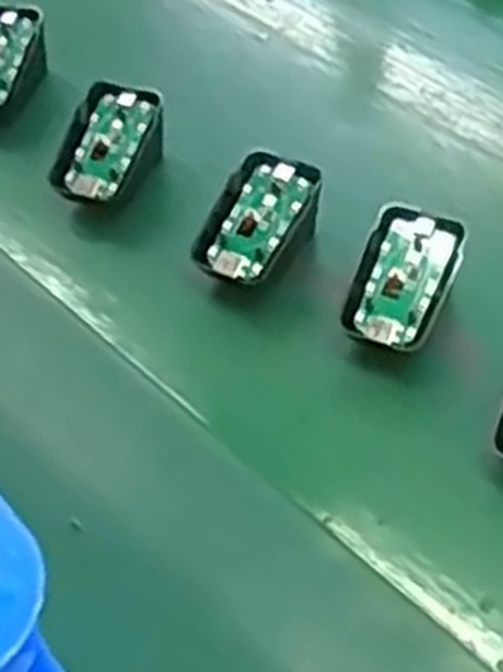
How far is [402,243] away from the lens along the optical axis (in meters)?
0.504

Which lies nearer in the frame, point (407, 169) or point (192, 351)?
point (192, 351)

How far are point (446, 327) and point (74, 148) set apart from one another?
0.218 metres

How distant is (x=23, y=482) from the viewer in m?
0.469

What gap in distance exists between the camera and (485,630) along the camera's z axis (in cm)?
41.0

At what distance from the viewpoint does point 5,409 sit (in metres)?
0.494

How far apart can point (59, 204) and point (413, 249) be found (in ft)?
0.682

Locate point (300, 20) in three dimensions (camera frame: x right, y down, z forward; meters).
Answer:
(0.031, -0.199, 0.685)

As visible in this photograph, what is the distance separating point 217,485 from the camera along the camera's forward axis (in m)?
0.456

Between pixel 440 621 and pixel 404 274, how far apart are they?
0.162 m

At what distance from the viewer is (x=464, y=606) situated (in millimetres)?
418

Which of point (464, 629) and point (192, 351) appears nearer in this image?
point (464, 629)

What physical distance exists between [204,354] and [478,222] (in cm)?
16.4

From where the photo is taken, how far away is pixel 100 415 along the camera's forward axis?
47.9cm

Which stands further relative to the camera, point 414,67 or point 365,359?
point 414,67

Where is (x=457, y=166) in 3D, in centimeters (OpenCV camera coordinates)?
(11.3, -9.3, 58.6)

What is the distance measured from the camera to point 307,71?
66.0 centimetres

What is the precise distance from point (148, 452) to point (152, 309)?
100mm

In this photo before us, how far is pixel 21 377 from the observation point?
49.4cm

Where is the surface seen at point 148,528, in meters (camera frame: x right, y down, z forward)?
(-0.042, 0.079, 0.451)

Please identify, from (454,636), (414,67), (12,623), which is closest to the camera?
(12,623)

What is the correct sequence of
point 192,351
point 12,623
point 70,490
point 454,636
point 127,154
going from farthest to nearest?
point 127,154 > point 192,351 > point 70,490 > point 454,636 > point 12,623

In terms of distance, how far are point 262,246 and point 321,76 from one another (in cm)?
17.6
